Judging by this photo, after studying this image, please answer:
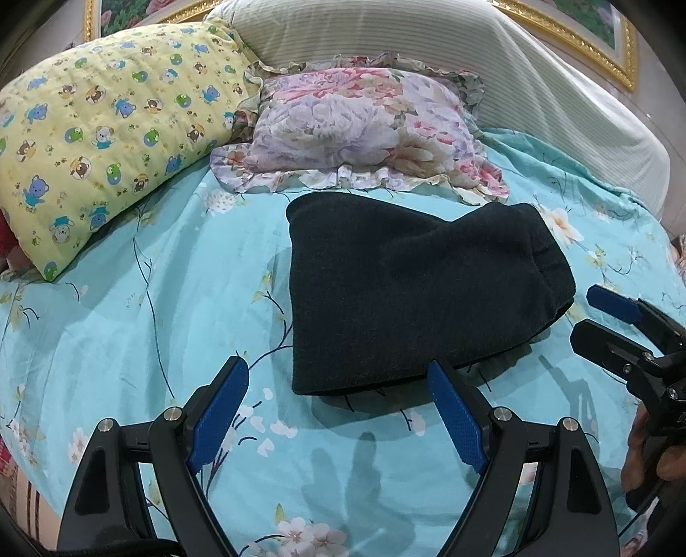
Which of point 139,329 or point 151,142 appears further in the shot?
point 151,142

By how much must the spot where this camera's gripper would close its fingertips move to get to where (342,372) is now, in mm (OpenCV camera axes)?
(3, 10, 9)

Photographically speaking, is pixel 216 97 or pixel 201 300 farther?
pixel 216 97

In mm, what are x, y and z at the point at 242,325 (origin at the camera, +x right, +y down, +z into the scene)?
(-80, 30, 212)

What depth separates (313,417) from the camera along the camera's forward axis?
0.165 metres

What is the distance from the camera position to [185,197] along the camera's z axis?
0.308 meters

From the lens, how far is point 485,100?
36.1cm

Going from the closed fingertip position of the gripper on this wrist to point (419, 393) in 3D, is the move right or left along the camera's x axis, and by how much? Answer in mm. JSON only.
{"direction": "right", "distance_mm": 60}

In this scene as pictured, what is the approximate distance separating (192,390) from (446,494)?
0.195m

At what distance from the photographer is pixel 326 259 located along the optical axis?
0.172 meters

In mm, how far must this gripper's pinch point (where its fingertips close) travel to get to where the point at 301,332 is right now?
30

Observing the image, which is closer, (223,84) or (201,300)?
(201,300)

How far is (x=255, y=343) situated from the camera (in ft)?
0.664

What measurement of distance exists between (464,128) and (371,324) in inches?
15.53

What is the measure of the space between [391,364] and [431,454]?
0.251ft

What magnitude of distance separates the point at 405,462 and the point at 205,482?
5.29 inches

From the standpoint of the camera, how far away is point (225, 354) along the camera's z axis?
19.4cm

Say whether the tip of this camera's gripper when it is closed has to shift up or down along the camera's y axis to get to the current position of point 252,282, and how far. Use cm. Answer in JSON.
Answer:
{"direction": "up", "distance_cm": 4.1}

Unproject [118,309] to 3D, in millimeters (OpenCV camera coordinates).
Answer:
(-224, 20, 204)

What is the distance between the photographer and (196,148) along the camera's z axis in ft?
1.044

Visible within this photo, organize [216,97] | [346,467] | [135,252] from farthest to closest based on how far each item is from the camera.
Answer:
[216,97], [135,252], [346,467]

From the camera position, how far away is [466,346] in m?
0.152

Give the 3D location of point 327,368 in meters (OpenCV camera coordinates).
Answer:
(-0.005, 0.043, 0.141)

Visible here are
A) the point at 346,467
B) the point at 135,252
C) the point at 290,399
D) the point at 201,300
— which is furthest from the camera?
the point at 135,252

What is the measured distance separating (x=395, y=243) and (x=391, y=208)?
0.034 metres

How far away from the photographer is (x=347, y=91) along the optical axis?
0.340 m

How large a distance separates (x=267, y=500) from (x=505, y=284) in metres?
0.224
